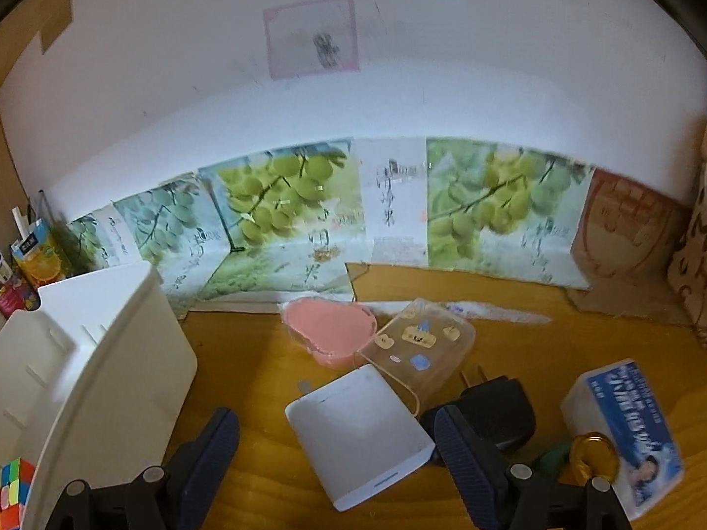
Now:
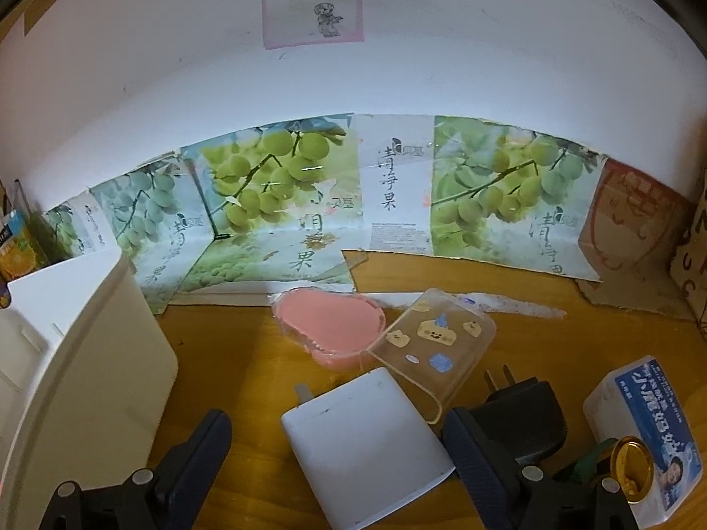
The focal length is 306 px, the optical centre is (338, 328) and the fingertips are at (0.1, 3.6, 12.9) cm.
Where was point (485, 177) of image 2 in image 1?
[476, 193]
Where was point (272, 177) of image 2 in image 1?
[282, 196]
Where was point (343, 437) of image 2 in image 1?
[335, 422]
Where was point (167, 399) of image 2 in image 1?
[187, 393]
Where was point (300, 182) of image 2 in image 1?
[307, 201]
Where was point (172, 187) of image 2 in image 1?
[191, 203]
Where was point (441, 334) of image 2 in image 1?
[422, 338]
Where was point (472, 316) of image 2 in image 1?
[452, 322]
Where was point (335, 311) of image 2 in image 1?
[335, 318]
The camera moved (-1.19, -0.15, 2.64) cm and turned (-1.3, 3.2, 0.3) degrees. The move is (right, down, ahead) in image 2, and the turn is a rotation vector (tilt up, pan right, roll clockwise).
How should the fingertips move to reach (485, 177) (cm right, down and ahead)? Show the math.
In image 1: (476, 193)
Lens distortion: too large to triangulate
Estimated depth ≈ 20.4 cm
Right of the camera ≈ 11.9 cm
Down from the camera ≈ -12.1 cm
From the fingertips = (right, down, depth) - fingertips = (11.9, -12.1, 20.4) - (0.1, 3.6, 12.9) = (11.8, -15.7, 7.5) cm
Is that point where the fingertips would close? no
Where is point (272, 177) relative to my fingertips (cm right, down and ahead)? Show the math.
In image 1: (282, 196)
Lens distortion: too large to triangulate
Estimated depth ≈ 23.6 cm
Right of the camera ≈ -5.7 cm
Down from the camera ≈ -13.0 cm
From the fingertips = (right, down, depth) - fingertips = (-5.7, -13.0, 23.6) - (0.1, 3.6, 12.9) = (-5.8, -16.6, 10.7) cm
Is that point where the fingertips would close? no
